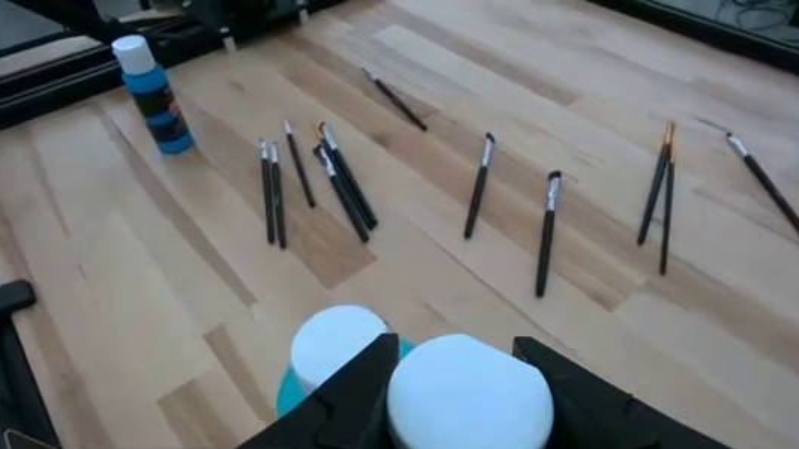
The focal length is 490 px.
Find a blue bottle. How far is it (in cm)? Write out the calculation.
Pixel: (144, 75)
Endpoints: (135, 102), (168, 86)
Span in pixels = √((168 − 135)² + (102 − 86)²) = 37 px
True span ≈ 3.2 cm
Depth = focal length × true span ÷ span in pixels = 490 × 3.2 ÷ 37 = 42.4 cm
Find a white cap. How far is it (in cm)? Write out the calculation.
Pixel: (131, 50)
Endpoints: (125, 37), (141, 72)
Span in pixels = √((141 − 125)² + (72 − 37)²) = 38 px
True span ≈ 3.0 cm
Depth = focal length × true span ÷ span in pixels = 490 × 3.0 ÷ 38 = 38.7 cm
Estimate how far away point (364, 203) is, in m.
0.41
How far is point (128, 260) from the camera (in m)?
0.38
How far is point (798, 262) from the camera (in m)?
0.36
